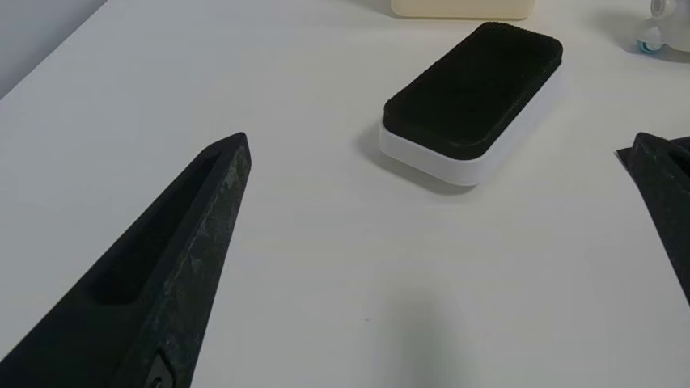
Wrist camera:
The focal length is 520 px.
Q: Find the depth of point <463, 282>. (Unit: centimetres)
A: 21.6 centimetres
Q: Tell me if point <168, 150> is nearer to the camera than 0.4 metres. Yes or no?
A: Yes
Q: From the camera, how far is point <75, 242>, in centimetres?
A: 24.5 centimetres
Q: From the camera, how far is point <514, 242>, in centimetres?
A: 23.0 centimetres
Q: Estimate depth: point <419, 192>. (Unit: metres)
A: 0.254 metres
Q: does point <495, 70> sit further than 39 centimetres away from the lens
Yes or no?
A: No
